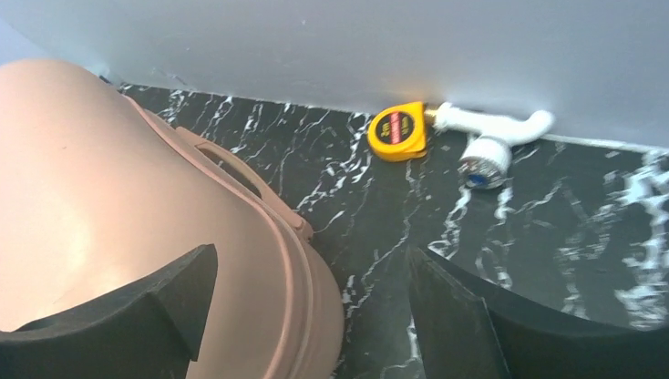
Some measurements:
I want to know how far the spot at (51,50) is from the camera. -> 70.7 centimetres
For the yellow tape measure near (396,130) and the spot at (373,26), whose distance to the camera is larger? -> the yellow tape measure near (396,130)
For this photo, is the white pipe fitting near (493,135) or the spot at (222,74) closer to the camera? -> the white pipe fitting near (493,135)
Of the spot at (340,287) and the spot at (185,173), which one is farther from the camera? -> the spot at (340,287)
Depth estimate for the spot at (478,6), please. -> 28.0 centimetres
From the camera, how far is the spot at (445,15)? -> 29.9 centimetres
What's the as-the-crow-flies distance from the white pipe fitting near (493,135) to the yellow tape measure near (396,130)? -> 8.9 centimetres
